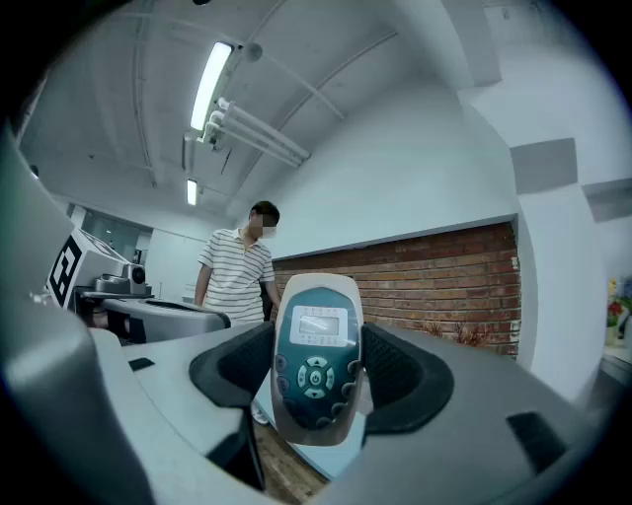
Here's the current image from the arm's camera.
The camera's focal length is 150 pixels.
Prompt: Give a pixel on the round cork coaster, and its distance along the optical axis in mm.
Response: not in the image

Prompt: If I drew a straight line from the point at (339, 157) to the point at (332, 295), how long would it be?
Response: around 1659 mm

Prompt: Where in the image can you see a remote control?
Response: (314, 380)

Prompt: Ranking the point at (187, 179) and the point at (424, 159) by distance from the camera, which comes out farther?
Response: the point at (187, 179)

